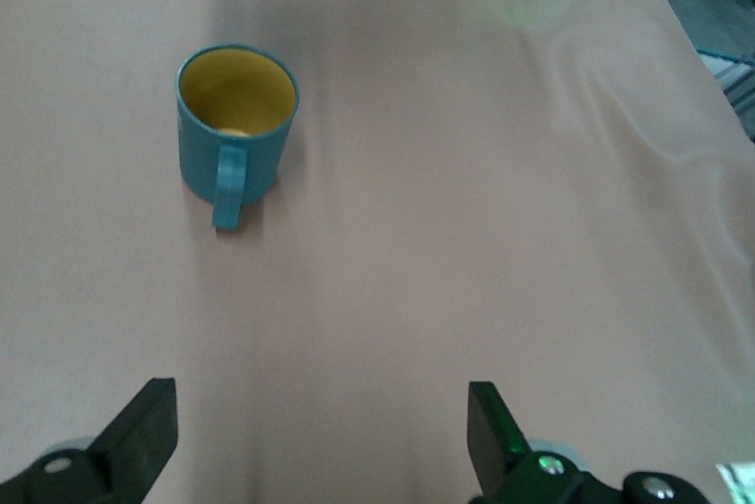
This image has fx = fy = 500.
Question: Quick check: fingertips to the cup near (239, 95), along the approach axis, how far?
Answer: 22.5 cm.

Question: In end-effector terms, how much left/right and up/down until the tool tip points at the cup near (239, 95)?
Answer: 7.8 cm left, 12.6 cm up.

